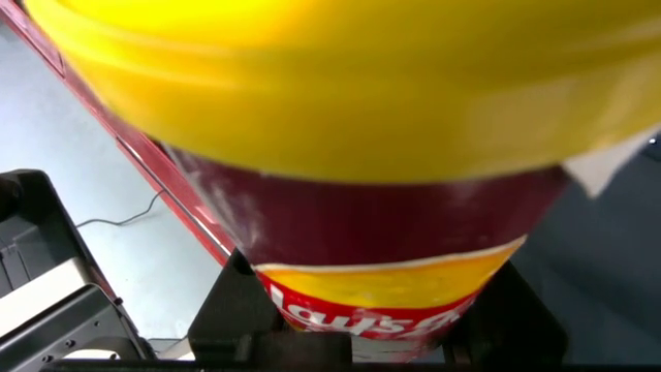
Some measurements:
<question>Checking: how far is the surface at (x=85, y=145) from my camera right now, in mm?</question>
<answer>1557</answer>
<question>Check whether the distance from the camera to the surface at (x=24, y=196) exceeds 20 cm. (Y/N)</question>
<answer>Y</answer>
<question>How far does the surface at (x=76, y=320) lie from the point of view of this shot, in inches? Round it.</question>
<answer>17</answer>
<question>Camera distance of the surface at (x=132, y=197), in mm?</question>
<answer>1392</answer>
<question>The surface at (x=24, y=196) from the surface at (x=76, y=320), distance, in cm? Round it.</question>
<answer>21</answer>
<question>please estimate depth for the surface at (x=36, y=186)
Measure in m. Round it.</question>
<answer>0.52</answer>
